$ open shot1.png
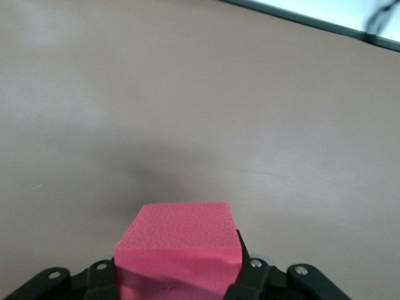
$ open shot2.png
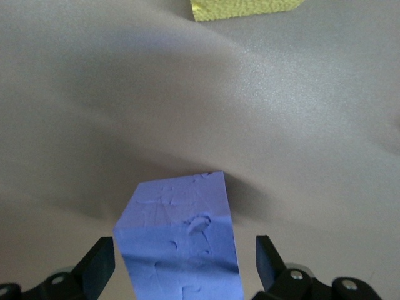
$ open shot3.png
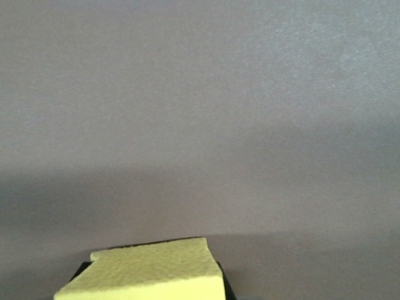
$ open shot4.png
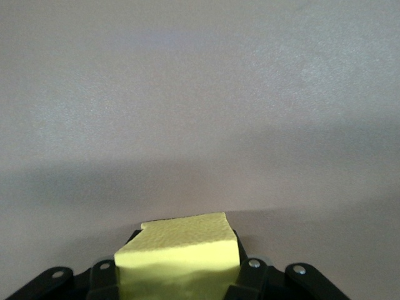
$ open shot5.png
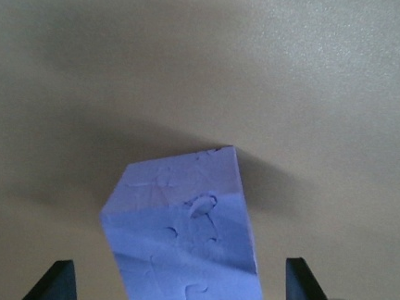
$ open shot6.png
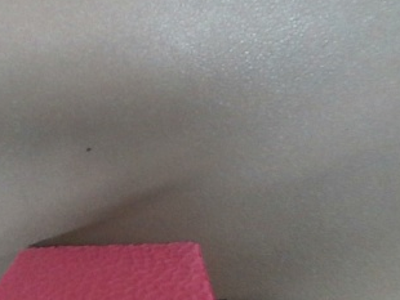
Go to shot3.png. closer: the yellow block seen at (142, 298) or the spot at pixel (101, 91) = yellow block seen at (142, 298)
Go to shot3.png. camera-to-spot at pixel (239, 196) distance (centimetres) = 17.1
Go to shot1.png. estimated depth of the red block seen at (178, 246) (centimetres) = 11.2
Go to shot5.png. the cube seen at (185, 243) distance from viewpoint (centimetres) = 15.6
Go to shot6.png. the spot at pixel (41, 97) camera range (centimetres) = 15.6
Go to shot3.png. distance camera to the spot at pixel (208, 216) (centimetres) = 17.2
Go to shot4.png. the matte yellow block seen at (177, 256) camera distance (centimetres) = 11.4
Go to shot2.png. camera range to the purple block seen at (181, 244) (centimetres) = 12.2
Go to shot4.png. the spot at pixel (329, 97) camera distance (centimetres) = 15.7
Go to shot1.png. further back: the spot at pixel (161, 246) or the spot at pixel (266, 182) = spot at pixel (266, 182)
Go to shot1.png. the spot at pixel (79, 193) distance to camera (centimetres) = 34.2
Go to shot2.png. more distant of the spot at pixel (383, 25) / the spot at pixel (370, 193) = spot at pixel (370, 193)
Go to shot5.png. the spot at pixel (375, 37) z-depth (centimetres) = 17.8
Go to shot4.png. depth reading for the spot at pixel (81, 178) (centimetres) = 16.9
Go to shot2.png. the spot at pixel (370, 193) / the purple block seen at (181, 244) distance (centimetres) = 14.7
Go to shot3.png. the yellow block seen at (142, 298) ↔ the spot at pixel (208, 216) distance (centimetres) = 6.7
